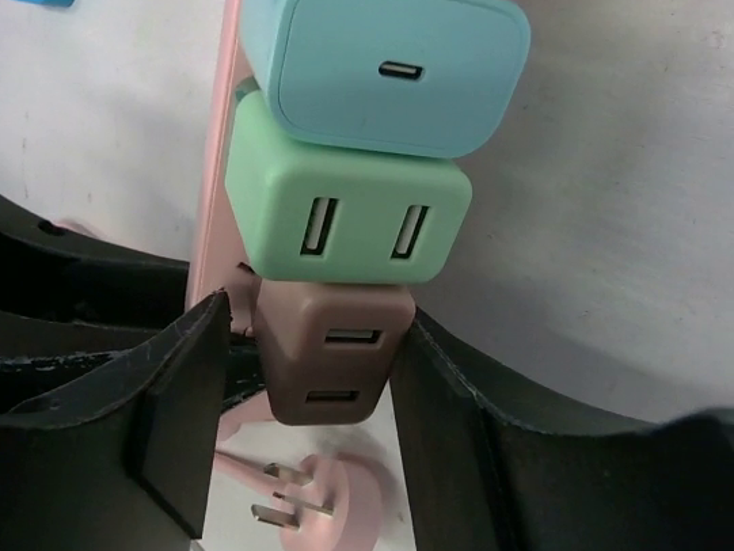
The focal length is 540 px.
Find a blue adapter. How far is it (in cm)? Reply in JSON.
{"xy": [373, 57], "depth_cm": 8.4}
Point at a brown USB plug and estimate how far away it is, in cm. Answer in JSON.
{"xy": [329, 337], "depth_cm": 11.3}
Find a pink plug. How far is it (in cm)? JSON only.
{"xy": [324, 512], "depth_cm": 17.3}
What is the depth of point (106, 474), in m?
0.062
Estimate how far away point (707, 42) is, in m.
0.106
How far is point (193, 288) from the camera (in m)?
0.152
